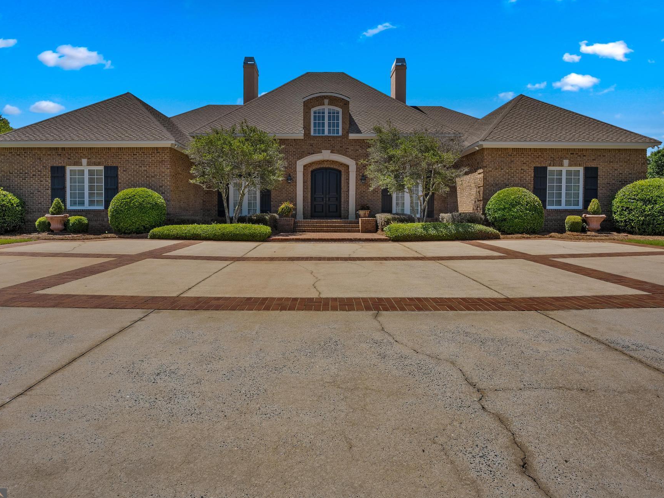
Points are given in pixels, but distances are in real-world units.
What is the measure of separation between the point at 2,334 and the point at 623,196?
19353 millimetres

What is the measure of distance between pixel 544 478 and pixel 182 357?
8.75ft

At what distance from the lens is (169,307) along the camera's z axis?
5104 mm

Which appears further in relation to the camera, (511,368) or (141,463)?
(511,368)

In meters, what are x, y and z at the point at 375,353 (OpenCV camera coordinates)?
(0.36, 0.88, 3.59)

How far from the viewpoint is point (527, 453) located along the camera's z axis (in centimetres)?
215

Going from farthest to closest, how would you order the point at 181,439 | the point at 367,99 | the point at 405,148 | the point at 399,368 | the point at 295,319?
the point at 367,99 → the point at 405,148 → the point at 295,319 → the point at 399,368 → the point at 181,439

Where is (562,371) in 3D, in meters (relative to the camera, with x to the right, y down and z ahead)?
(1.72, 0.92, 3.21)

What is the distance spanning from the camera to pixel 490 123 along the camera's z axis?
20525mm

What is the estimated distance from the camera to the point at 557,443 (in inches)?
88.4

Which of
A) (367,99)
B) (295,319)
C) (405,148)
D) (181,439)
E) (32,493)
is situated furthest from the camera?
(367,99)

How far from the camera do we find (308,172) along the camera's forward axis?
2027 centimetres

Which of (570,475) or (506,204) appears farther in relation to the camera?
(506,204)

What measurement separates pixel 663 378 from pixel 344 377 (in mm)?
2276

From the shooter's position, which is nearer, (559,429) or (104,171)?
(559,429)

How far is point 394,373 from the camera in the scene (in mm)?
3144

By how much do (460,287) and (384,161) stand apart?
11103 millimetres

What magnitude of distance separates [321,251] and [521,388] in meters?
8.60

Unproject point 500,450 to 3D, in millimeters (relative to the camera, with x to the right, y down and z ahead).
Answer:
(855, 1025, 2175)

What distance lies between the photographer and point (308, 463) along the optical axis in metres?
2.06

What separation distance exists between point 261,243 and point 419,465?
1180cm

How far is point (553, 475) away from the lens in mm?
1974

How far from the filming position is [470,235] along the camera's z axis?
14.8 metres
